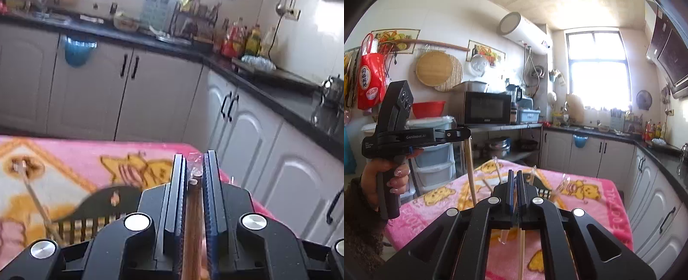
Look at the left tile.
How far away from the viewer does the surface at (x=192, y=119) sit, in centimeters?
177.3 centimeters
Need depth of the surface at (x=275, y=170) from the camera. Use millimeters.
1009 millimeters
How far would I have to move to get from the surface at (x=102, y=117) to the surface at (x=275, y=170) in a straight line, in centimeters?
106.1 centimeters
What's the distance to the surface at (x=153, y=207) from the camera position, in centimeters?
9.3 centimeters
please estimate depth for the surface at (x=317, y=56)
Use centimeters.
155.2 centimeters
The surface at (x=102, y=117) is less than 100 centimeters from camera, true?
no
